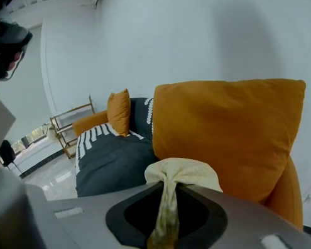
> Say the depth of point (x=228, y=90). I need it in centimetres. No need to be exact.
19 centimetres
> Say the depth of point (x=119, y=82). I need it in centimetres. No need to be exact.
101 centimetres
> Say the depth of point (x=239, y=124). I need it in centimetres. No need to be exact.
16 centimetres
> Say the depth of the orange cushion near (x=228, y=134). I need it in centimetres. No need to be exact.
17 centimetres
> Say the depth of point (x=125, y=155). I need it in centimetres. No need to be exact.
53 centimetres
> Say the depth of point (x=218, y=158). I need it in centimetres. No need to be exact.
19 centimetres
